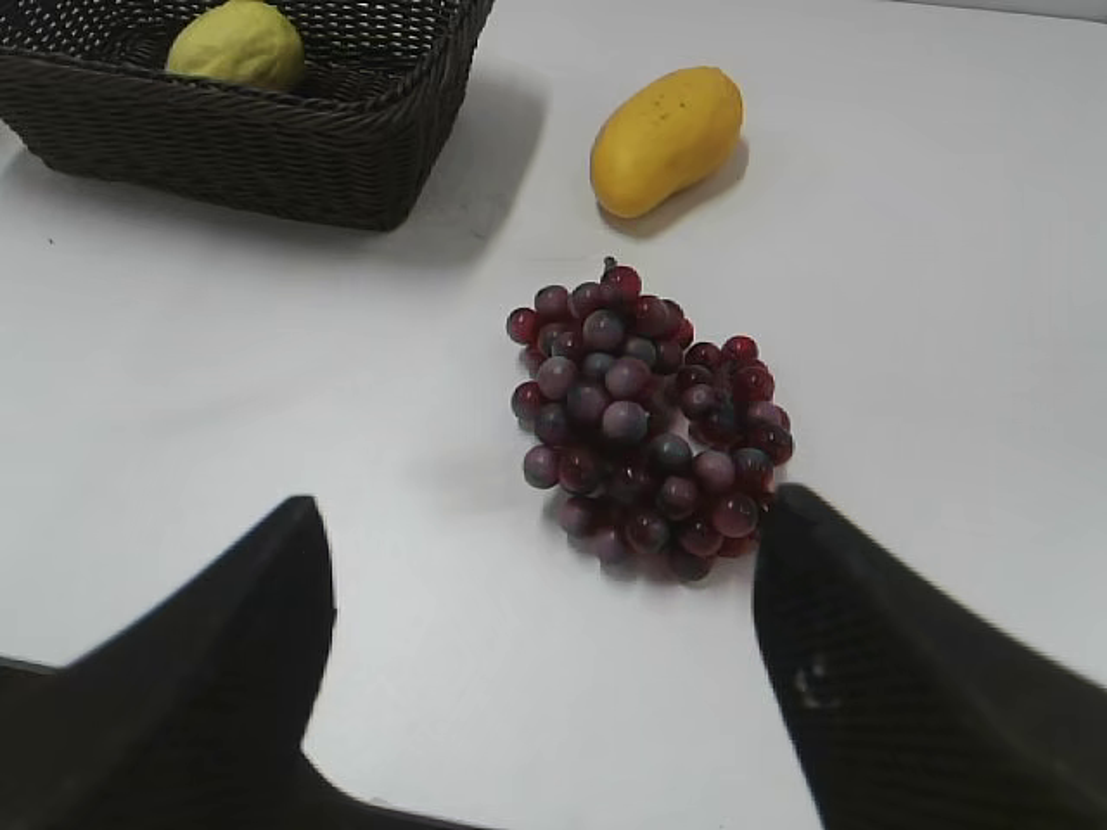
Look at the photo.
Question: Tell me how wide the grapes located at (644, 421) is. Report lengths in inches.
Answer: It measures about 4 in.

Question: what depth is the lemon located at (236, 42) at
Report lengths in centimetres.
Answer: 50 cm from the camera.

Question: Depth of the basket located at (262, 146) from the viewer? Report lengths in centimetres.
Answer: 44 cm.

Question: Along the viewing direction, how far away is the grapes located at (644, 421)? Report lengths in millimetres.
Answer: It's about 332 mm away.

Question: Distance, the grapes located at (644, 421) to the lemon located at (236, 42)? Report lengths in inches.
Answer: Just about 14 in.

